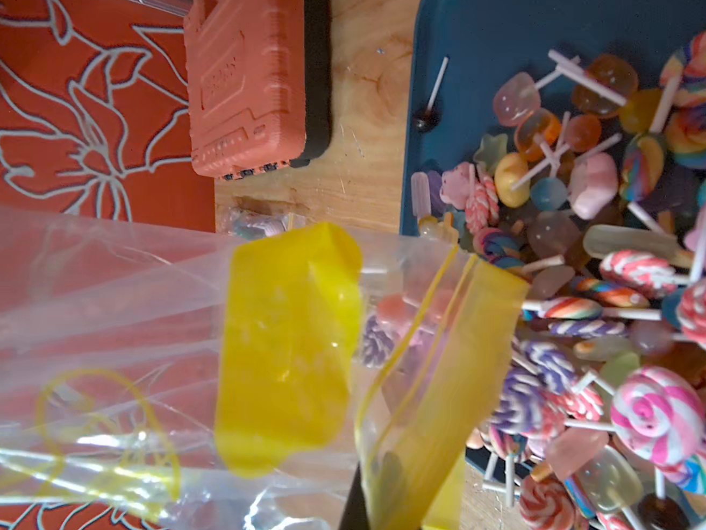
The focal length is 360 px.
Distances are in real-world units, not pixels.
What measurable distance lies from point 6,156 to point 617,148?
69.9 cm

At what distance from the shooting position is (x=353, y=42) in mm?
297

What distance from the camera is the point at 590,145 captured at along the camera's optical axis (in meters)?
0.144

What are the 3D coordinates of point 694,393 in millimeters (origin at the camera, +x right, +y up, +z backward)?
(106, -37, -104)

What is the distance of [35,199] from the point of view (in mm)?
552

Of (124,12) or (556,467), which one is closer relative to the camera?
(556,467)

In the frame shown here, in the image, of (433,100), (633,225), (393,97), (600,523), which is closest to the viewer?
(633,225)

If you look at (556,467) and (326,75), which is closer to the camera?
(556,467)

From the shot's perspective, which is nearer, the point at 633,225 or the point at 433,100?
the point at 633,225

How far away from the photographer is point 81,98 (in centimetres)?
56.0

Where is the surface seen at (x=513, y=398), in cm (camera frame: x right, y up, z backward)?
(6.7, -5.2, -14.5)

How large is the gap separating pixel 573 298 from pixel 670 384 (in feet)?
0.124

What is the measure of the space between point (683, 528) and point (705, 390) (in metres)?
0.053

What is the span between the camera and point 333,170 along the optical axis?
33.4 cm

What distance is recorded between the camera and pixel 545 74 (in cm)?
16.8

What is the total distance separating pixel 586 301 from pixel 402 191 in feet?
0.453

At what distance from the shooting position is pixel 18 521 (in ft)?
1.990

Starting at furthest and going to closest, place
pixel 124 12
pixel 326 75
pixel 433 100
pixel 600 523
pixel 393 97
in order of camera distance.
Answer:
pixel 124 12
pixel 326 75
pixel 393 97
pixel 433 100
pixel 600 523

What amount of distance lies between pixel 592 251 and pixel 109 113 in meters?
0.675

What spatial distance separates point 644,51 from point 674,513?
164 mm

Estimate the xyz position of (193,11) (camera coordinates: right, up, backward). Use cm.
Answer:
(-18.6, 27.8, -44.4)

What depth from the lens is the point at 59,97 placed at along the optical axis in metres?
0.546

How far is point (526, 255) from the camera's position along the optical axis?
155 mm
